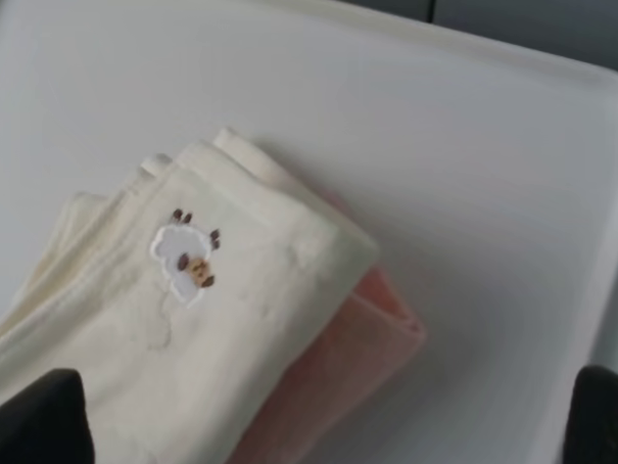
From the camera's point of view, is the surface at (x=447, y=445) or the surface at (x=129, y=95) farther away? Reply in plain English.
The surface at (x=129, y=95) is farther.

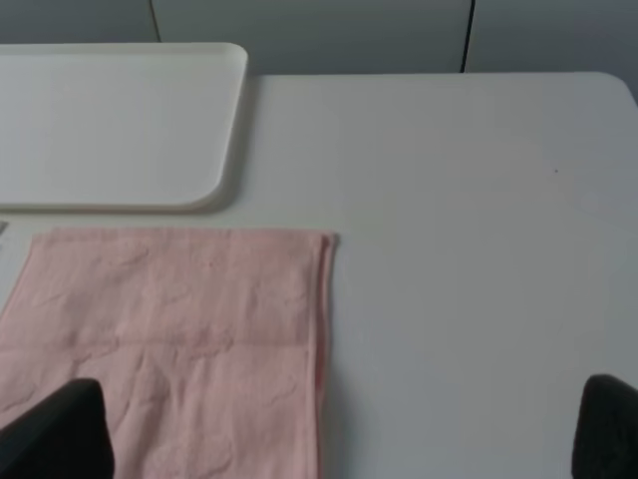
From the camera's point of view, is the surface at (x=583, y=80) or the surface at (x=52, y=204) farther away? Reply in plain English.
The surface at (x=583, y=80) is farther.

